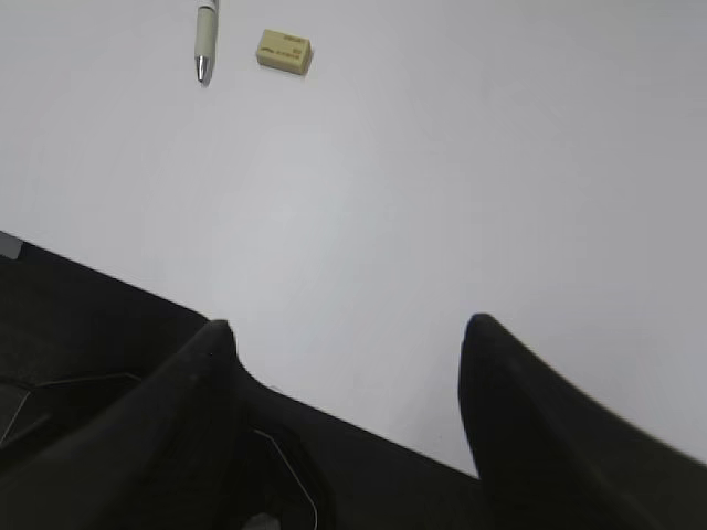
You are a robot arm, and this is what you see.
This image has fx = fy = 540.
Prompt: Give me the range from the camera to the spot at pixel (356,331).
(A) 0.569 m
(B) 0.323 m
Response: B

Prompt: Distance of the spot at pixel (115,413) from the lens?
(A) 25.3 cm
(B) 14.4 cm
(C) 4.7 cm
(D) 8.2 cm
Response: D

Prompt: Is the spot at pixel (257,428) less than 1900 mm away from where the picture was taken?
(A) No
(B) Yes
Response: B

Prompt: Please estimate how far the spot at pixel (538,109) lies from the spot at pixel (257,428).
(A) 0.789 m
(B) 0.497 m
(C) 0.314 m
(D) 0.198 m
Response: A

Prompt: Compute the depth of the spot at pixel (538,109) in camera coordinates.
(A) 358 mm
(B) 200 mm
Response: A

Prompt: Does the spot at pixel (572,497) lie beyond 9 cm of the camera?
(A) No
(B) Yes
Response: A

